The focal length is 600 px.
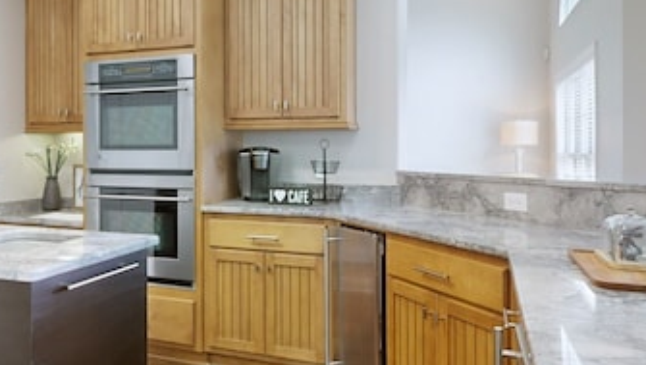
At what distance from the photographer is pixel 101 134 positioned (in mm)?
3282

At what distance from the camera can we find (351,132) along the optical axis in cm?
355

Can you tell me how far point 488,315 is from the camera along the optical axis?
215 centimetres

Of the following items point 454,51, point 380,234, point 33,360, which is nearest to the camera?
point 33,360

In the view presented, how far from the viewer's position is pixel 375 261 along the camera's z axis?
273 cm

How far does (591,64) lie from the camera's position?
16.4ft

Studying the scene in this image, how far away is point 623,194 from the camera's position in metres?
2.52

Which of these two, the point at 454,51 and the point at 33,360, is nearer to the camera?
the point at 33,360

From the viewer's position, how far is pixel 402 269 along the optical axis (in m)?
2.60

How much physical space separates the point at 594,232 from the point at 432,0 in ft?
15.3

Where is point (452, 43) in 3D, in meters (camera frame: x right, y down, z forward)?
(1.35, -1.51, 6.71)

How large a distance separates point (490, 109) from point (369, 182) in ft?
11.8

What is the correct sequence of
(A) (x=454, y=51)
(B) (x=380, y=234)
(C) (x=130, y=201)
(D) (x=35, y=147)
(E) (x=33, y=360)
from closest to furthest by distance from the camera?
(E) (x=33, y=360) < (B) (x=380, y=234) < (C) (x=130, y=201) < (D) (x=35, y=147) < (A) (x=454, y=51)

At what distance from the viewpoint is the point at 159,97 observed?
3.17 metres

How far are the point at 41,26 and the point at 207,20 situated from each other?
4.52 ft

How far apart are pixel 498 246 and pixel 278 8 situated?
184 centimetres

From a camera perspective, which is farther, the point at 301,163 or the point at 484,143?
the point at 484,143

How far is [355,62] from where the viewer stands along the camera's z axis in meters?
3.44

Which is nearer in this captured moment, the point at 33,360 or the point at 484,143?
the point at 33,360

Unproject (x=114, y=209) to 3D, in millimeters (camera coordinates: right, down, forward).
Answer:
(-1189, 156, 3286)

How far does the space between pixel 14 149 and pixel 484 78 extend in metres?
4.85

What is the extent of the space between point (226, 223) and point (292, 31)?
1.12 metres

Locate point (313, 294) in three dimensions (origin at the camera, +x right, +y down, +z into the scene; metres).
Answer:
(-0.06, 0.55, 3.04)
